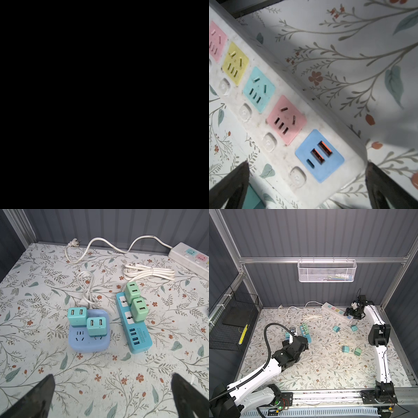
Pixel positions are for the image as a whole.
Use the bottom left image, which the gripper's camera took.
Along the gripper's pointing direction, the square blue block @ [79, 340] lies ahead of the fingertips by 15.4 cm.
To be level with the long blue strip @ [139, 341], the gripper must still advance 15.4 cm.
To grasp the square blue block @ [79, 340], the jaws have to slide left.
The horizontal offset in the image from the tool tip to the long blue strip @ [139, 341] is 6.5 cm right.
